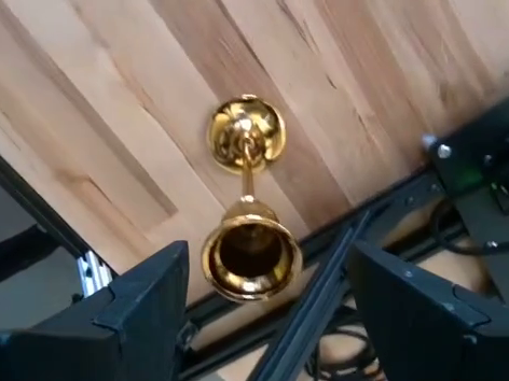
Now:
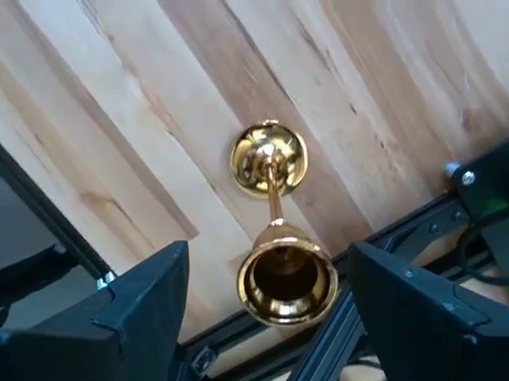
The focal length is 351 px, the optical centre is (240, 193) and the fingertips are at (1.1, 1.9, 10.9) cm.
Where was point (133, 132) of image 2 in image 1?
[105, 107]
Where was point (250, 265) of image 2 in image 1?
[215, 242]
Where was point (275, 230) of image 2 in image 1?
[243, 206]
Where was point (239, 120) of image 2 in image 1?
[216, 94]
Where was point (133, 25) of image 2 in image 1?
out of view
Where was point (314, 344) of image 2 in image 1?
[289, 321]
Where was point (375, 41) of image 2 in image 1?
[354, 12]
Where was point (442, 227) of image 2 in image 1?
[418, 200]
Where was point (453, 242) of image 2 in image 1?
[428, 214]
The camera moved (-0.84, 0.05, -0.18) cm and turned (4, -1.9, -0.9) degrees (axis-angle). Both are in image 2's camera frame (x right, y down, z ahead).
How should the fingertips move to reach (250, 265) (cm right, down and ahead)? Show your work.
Match in image 1: (215, 242)
Lens distortion: small
With the camera's turn undone = (215, 242) rotated by (-4, 1.9, 0.9) degrees = (225, 267)
Parallax in x = 225 - 250 = -25 px
Pixels from centre = 225 - 240 = -15 px
Depth = (focal length · move right - pixels from centre · move ahead) / parallax = (351 · (-0.84) - (-15) · (-0.18)) / (-25) = (-294.84 - 2.7) / (-25) = -297.54 / (-25) = 11.9 cm
Right of the camera = (x - centre x) · depth / focal length = (250 - 240) · 11.9 / 351 = 0.3 cm
Down from the camera = (y - centre y) · depth / focal length = (265 - 193) · 11.9 / 351 = 2.4 cm
From the fingertips = (right, down, depth) - fingertips = (0.3, 2.4, 11.9) - (1.1, 1.9, 10.9) = (-0.8, 0.5, 1.0) cm
If I closed now, would that point be between the fingertips? maybe
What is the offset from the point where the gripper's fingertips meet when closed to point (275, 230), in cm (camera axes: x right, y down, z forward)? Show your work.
Match in image 1: (243, 206)
Lens distortion: small
With the camera's turn undone = (243, 206) rotated by (-4, 1.9, 0.9) degrees = (254, 231)
Parallax in x = 254 - 275 = -21 px
Pixels from centre = 254 - 240 = 14 px
Depth = (focal length · move right - pixels from centre · move ahead) / parallax = (351 · (-0.84) - 14 · (-0.18)) / (-21) = (-294.84 - (-2.52)) / (-21) = -292.32 / (-21) = 13.9 cm
Right of the camera = (x - centre x) · depth / focal length = (275 - 240) · 13.9 / 351 = 1.4 cm
Down from the camera = (y - centre y) · depth / focal length = (230 - 193) · 13.9 / 351 = 1.5 cm
From the fingertips = (right, down, depth) - fingertips = (1.4, 1.5, 13.9) - (1.1, 1.9, 10.9) = (0.3, -0.4, 3.0) cm
If I closed now, would that point be between the fingertips? no
